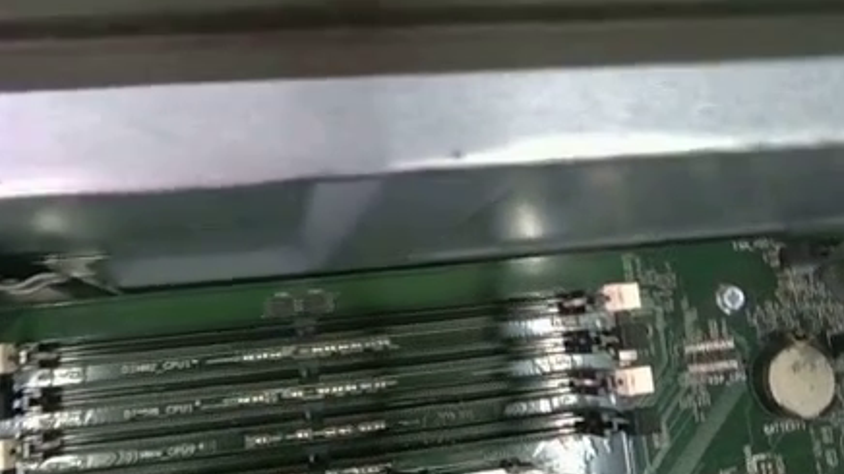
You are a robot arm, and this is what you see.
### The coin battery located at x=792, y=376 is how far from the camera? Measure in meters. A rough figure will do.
Approximately 0.21 m.

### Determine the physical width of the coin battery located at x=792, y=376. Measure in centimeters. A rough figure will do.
Approximately 2 cm.

